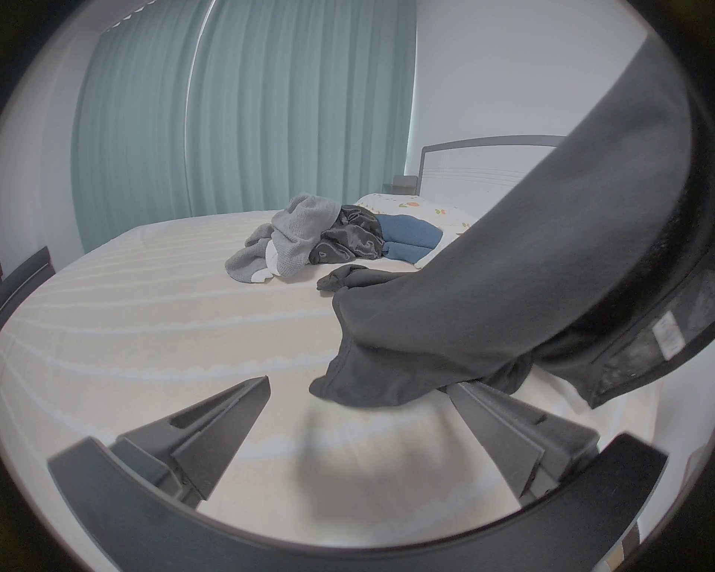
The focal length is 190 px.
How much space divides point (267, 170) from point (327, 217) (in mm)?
1216

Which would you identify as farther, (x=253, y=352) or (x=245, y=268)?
(x=245, y=268)

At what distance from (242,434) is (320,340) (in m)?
0.139

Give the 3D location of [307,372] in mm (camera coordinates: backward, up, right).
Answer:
(-165, -80, -44)

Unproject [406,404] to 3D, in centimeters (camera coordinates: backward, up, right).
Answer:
(-14.2, -9.9, 4.2)

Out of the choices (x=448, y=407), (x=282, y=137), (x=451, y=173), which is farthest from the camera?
(x=282, y=137)

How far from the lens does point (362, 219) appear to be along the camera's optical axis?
0.414 m

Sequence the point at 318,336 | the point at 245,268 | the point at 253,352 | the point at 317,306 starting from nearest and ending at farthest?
the point at 253,352 → the point at 318,336 → the point at 317,306 → the point at 245,268

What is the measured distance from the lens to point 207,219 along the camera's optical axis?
0.816 meters

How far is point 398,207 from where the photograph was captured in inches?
27.20

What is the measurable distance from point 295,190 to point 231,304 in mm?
1331

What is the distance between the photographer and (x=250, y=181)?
3.921 feet

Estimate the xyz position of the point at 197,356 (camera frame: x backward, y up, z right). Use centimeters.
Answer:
(-16.0, -7.5, -16.6)

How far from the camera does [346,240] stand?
401 mm

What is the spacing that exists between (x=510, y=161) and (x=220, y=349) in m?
0.994

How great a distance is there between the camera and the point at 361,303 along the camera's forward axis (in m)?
0.168

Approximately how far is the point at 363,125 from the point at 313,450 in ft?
5.629

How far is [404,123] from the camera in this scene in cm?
122.3

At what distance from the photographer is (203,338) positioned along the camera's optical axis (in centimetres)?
18.2

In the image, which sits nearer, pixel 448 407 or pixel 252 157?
pixel 448 407

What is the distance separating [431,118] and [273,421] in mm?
1577

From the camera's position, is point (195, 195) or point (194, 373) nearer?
point (194, 373)

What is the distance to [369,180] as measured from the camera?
146.0 cm
